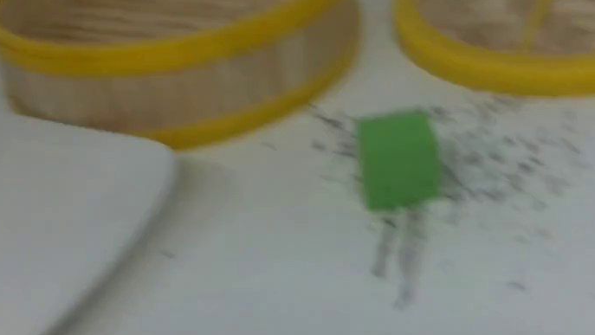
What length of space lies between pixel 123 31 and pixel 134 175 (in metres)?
0.148

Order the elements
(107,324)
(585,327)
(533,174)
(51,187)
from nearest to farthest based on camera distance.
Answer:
(585,327) → (107,324) → (533,174) → (51,187)

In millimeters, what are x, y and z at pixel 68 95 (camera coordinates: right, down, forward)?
(-117, -37, 422)

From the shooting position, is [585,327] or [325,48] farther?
[325,48]

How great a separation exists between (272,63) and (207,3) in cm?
11.6

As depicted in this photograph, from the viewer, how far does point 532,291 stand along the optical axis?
30.7 centimetres

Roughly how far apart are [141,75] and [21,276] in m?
0.114

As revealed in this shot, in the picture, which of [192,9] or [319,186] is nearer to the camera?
[319,186]

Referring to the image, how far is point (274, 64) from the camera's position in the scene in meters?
0.423

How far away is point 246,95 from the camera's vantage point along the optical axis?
42.3cm

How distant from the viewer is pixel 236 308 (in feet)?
1.075

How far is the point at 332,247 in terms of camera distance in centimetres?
34.9

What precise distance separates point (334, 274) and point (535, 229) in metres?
0.090

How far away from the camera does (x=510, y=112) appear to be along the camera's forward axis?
0.411 metres

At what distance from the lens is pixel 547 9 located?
17.30 inches

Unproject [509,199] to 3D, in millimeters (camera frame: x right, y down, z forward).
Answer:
(98, 15, 355)

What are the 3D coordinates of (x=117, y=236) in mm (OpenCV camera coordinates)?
(-82, 32, 367)

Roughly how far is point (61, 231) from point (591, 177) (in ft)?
0.821

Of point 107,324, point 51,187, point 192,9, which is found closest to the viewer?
point 107,324

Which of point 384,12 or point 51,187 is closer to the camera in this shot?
point 51,187

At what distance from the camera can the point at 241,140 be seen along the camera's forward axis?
16.88 inches

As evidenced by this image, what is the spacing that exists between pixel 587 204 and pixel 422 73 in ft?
0.481

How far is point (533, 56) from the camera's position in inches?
16.49
